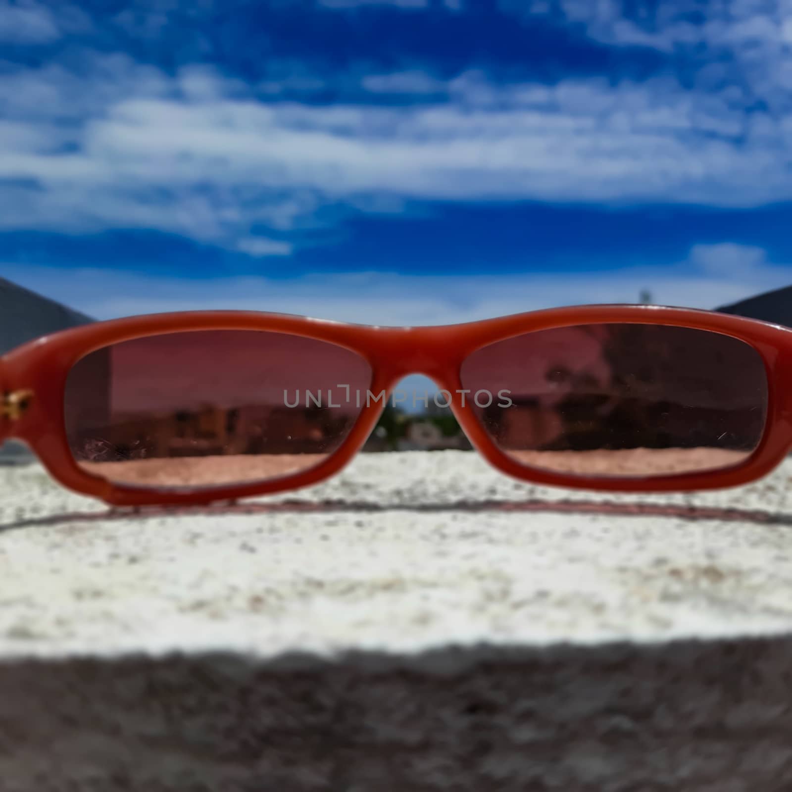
<question>What's the spatial distance between the tinted lens located at [620, 398] and the nose bridge of sunglasses located at [417, 355]?</question>
<answer>~4.0 cm</answer>
<question>how long the tinted lens located at [620, 398] in real life</question>
<answer>~5.5 cm</answer>
<question>Work out how far the nose bridge of sunglasses is from the camera's viewpoint.</question>
<answer>~18.4 cm</answer>
